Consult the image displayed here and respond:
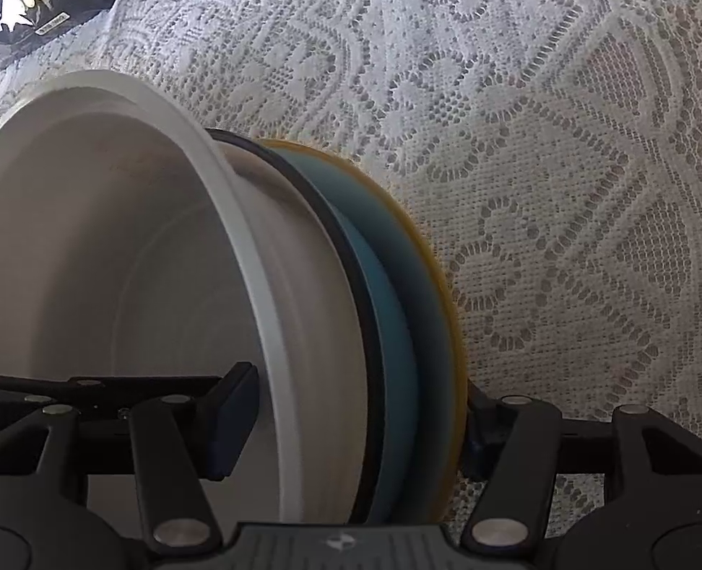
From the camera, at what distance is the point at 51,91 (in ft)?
0.341

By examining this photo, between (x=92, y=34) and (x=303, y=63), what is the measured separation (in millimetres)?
249

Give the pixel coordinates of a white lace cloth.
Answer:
(586, 107)

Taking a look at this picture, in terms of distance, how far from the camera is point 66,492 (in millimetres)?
63

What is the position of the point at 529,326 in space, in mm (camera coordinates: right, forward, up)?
(62, 180, -15)

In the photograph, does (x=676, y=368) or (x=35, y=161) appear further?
(x=676, y=368)

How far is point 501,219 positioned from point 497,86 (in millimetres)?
58

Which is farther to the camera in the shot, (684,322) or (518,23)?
(518,23)

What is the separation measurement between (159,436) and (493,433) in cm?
5.8

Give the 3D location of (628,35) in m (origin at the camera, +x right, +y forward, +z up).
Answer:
(0.114, 0.181, 0.099)

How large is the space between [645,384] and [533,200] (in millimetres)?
78

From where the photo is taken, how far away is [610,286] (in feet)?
0.555

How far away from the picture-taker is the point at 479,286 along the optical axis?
191 millimetres

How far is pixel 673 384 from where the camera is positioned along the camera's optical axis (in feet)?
0.499

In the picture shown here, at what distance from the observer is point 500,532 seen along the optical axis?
2.26 inches

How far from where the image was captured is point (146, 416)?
0.088 meters

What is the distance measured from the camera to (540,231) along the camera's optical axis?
185 millimetres
